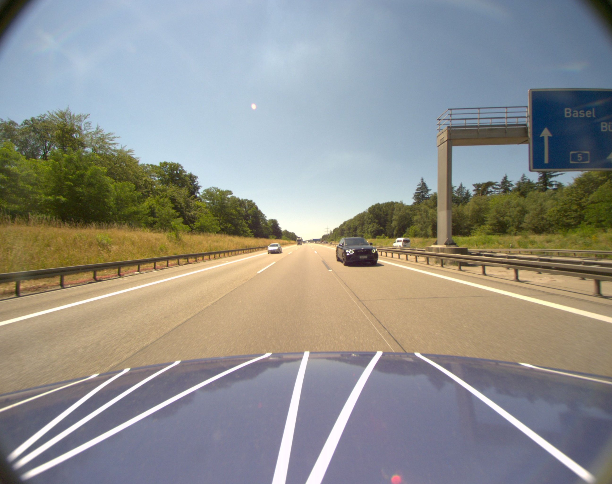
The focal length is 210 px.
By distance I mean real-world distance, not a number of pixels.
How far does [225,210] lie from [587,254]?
6311 centimetres

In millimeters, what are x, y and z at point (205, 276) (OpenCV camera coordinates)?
(-5457, 1705, 11494)

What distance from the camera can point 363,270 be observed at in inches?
448

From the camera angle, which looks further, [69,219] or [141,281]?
[69,219]

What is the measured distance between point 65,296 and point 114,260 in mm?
6235

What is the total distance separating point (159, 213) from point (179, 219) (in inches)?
118

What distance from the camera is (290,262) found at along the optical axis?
1744 centimetres

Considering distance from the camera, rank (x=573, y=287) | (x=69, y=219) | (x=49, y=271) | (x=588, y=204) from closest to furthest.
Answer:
(x=573, y=287) → (x=49, y=271) → (x=69, y=219) → (x=588, y=204)

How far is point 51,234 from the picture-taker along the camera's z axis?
12.0 meters

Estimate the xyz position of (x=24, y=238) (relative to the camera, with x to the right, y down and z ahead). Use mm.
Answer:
(-14106, -300, 10723)

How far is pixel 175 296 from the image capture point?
7208 mm

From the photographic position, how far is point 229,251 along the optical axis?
27.5m

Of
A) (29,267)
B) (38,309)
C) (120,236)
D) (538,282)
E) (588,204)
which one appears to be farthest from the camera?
(588,204)

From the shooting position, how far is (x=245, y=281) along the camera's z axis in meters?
9.38

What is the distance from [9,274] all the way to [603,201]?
50079 millimetres

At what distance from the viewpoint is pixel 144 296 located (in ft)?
24.0

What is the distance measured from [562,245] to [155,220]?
53414mm

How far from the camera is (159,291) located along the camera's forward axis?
26.2ft

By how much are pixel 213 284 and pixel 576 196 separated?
49723 millimetres

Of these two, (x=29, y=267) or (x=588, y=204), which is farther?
(x=588, y=204)

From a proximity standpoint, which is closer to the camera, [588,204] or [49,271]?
[49,271]

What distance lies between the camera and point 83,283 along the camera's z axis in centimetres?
975

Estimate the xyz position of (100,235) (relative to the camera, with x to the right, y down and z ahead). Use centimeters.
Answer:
(-1439, -62, 1500)
